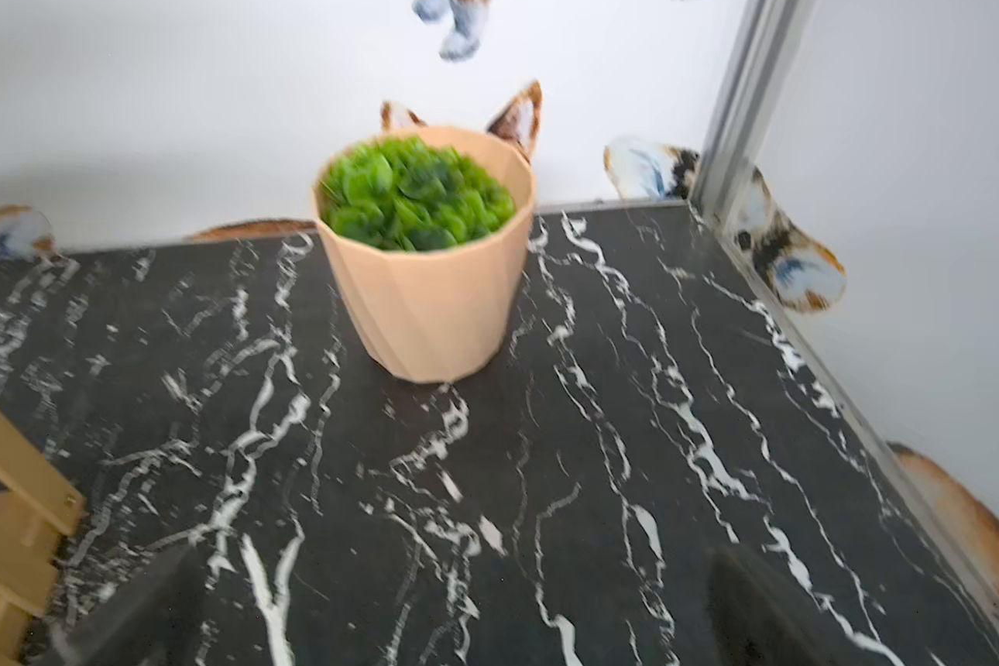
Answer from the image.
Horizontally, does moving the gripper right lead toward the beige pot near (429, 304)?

no

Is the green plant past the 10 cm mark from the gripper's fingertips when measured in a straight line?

yes

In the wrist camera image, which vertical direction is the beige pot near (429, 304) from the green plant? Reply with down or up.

down

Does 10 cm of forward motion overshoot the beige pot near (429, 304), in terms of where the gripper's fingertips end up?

no

